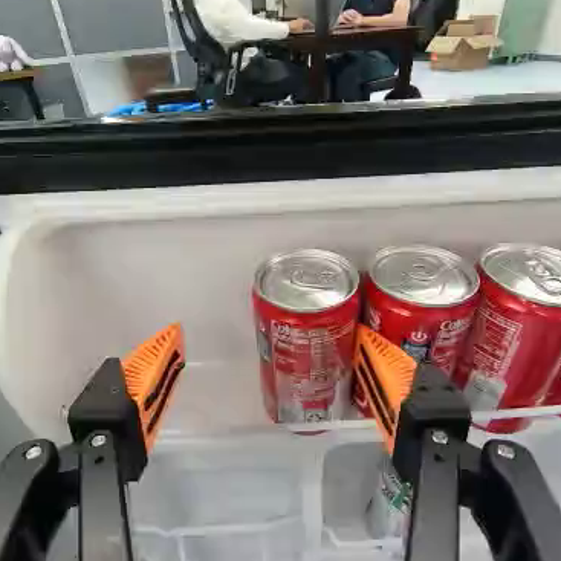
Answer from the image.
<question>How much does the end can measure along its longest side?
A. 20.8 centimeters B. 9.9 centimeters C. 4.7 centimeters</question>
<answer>B</answer>
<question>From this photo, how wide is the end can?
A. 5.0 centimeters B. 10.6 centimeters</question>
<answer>A</answer>
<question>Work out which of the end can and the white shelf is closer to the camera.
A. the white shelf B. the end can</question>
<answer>B</answer>
